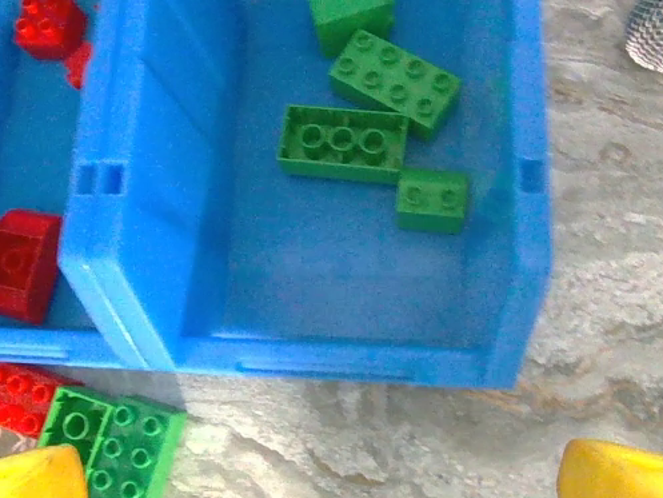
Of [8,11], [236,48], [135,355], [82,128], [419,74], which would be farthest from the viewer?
[8,11]

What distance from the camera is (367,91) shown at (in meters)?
0.277

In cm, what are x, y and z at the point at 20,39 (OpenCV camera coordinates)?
(-18.9, -12.7, 31.5)

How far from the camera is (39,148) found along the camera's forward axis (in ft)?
1.039

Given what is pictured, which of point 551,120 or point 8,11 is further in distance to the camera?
point 8,11

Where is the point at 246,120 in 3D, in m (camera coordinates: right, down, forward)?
(-0.050, -0.074, 0.304)

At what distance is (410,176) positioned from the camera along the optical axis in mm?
254

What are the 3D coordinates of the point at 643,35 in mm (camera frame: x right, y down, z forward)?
(152, -104, 260)

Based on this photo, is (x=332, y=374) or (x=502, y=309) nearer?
(x=502, y=309)

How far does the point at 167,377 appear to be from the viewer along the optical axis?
0.278 metres

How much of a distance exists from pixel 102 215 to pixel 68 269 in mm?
22

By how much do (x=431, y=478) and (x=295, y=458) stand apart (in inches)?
2.68

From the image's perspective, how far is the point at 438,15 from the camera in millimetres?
303

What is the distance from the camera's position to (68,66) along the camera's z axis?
0.295 m

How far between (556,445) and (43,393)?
0.260m

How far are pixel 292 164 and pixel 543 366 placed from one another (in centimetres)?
16.2

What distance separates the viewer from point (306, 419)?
10.38 inches

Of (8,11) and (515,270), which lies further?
(8,11)

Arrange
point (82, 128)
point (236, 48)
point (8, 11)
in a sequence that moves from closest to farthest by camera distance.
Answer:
point (82, 128)
point (236, 48)
point (8, 11)

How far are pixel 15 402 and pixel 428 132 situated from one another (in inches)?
10.28

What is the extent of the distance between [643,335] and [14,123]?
37.8 centimetres

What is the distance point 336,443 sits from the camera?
0.259 metres

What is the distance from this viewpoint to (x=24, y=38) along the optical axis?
0.314 meters
